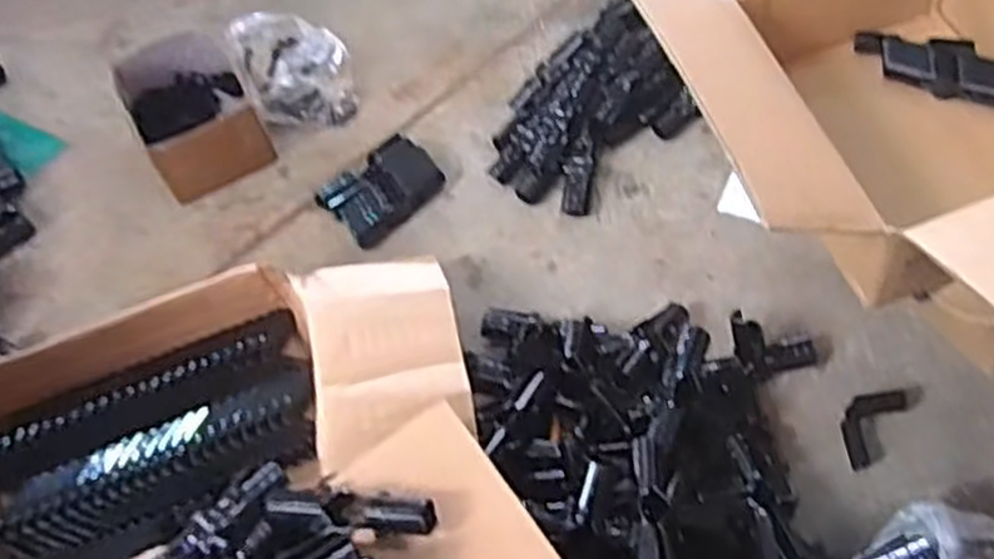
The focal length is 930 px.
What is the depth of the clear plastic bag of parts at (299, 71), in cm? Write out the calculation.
Edge pixels: (235, 70), (352, 70)
True size: about 16.0 cm
Size in the image = 352 - 235 = 117 px
Distance from the camera = focal length * true size / size in the image = 930 * 16.0 / 117 = 127.2 cm
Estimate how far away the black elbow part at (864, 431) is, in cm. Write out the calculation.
Edge pixels: (903, 388), (854, 472)
True size: about 9.6 cm
Size in the image = sqrt((903 - 854)^2 + (472 - 388)^2) = 97 px
Distance from the camera = focal length * true size / size in the image = 930 * 9.6 / 97 = 92.0 cm
